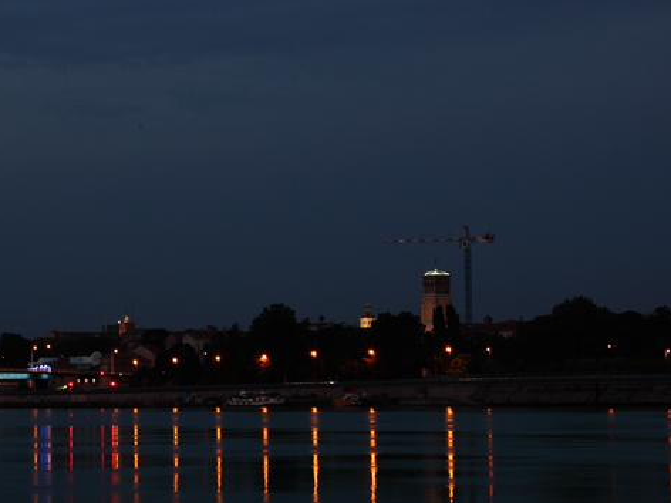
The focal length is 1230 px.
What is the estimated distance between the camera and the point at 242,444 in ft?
258

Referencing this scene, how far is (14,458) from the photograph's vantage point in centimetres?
6387

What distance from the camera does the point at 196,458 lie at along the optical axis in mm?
62055

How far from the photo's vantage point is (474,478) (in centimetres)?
4675

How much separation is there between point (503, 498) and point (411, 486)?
5.27 m

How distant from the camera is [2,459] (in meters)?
62.7

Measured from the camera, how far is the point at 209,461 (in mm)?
59443

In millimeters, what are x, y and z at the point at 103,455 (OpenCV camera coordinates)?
(-12624, 11101, 66087)

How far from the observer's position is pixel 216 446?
7498cm

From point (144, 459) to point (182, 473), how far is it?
38.1 feet

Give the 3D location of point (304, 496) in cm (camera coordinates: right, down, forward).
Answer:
(-98, 776, 3897)

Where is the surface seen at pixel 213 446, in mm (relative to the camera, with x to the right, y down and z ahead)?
(-7444, 11978, 75027)

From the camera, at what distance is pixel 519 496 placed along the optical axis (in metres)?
38.6
